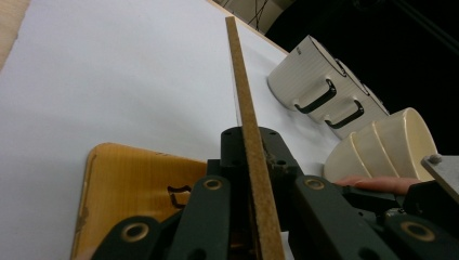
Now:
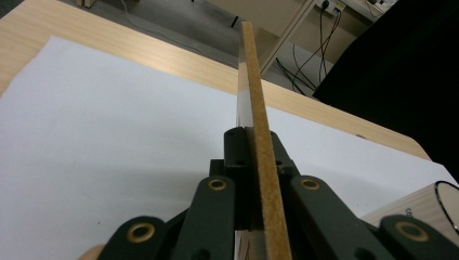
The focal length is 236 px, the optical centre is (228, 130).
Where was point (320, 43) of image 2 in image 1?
[255, 12]
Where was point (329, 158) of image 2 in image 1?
[259, 49]
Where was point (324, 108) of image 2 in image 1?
[257, 33]
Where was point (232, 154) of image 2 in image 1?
on the gripper
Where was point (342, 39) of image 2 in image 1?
[272, 12]
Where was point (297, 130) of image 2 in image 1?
[239, 30]
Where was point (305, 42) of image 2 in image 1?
[242, 11]
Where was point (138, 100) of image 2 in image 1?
out of view
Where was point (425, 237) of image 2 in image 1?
on the gripper
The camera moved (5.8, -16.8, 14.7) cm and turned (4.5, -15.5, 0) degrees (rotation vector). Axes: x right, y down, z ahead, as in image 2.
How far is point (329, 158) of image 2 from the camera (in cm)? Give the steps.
In image 1: (259, 49)
Lens distortion: small
Without the rotation = (259, 49) rotated by (-4.5, 15.5, 0) degrees = (326, 64)
Shift in y = 64 - 158 = -94 px
Pixels from centre = 64 - 130 = -66 px
Depth = (focal length * move down - pixels from centre * move ahead) / shift = (236 * (-16.8) - (-66) * 14.7) / (-94) = (-3964.8 - (-970.2)) / (-94) = -2994.6 / (-94) = 31.9 cm
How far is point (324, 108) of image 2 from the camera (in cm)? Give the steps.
In image 1: (257, 33)
Lens distortion: small
Without the rotation = (257, 33) rotated by (-4.5, 15.5, 0) degrees = (324, 48)
Shift in y = 48 - 108 = -60 px
Pixels from centre = 48 - 130 = -82 px
Depth = (focal length * move down - pixels from centre * move ahead) / shift = (236 * (-16.8) - (-82) * 14.7) / (-60) = (-3964.8 - (-1205.4)) / (-60) = -2759.4 / (-60) = 46.0 cm
